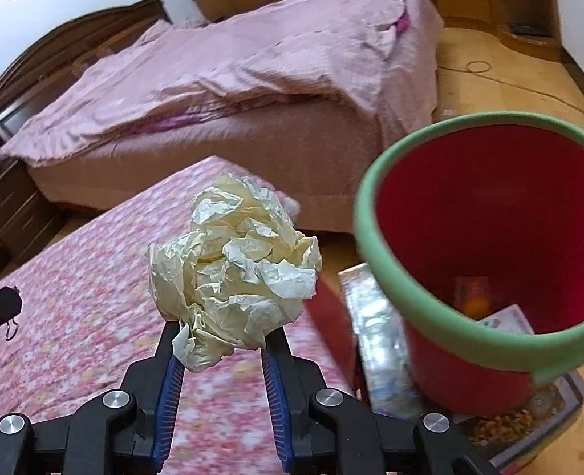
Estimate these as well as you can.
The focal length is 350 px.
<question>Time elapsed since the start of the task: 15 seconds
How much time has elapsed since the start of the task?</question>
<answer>The elapsed time is 15 seconds.</answer>
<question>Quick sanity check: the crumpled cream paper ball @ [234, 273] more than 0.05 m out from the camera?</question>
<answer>yes</answer>
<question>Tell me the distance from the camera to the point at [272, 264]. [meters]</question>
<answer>0.111 m</answer>
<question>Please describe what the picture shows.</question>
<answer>The picture shows a crumpled cream-coloured piece of paper at the tips of a dark gripper, above a pink and white speckled surface, with a red bin with a green rim to the right and pink fabric in the background.</answer>
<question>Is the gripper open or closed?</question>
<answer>The gripper is partly open, as its two fingers are apart.</answer>
